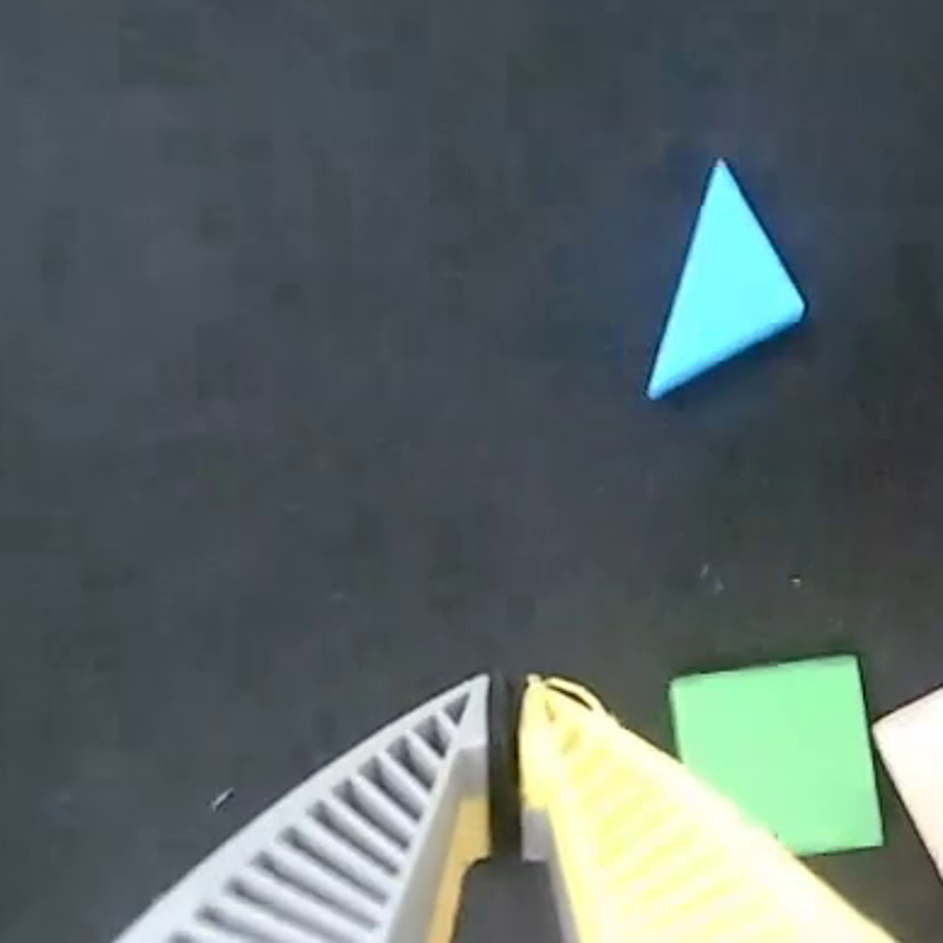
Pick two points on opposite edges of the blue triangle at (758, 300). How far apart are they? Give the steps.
Actual size ≈ 2.5 cm
Edges: (680, 277), (804, 314)
Size in the image = √((804 - 680)² + (314 - 277)²) = 129 px
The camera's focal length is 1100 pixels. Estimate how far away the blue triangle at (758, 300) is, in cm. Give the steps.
Distance from the camera = focal length × actual size / size in the image = 1100 × 2.5 / 129 = 21.3 cm
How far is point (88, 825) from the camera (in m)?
0.219
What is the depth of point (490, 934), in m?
0.212
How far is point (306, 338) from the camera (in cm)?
22.3
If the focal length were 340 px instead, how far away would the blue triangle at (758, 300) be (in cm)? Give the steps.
Distance from the camera = focal length × actual size / size in the image = 340 × 2.5 / 129 = 6.6 cm
